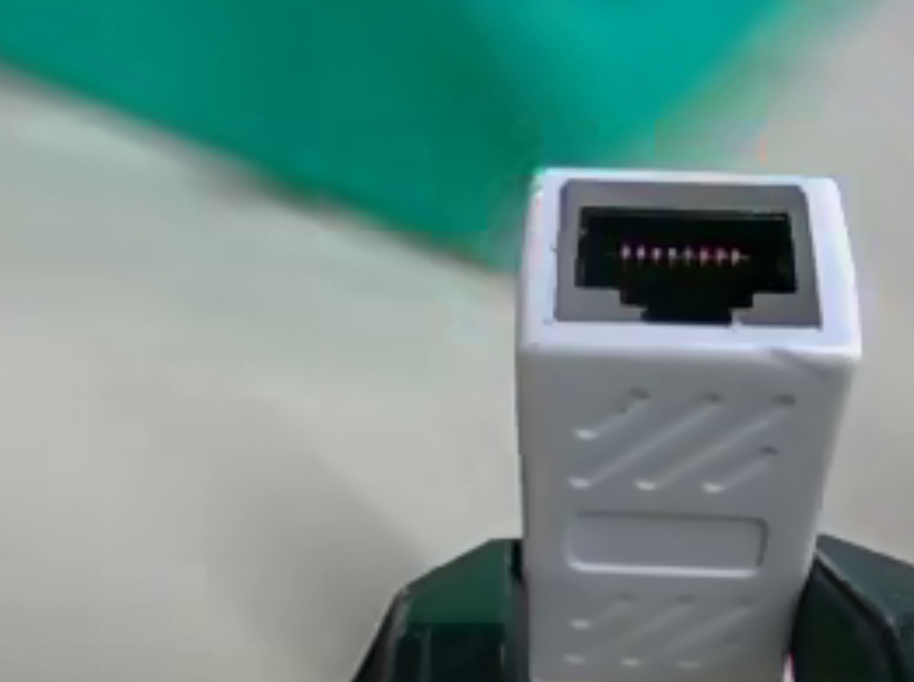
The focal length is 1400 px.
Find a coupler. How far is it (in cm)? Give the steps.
Location: (688, 428)
Edges: (521, 426), (836, 434)
Size in the image = √((836 - 521)² + (434 - 426)²) = 315 px
Actual size ≈ 2.0 cm
Depth = focal length × actual size / size in the image = 1400 × 2.0 / 315 = 8.9 cm
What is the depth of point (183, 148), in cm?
22.6
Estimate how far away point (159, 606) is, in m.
0.15
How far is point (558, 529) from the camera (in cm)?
9.4
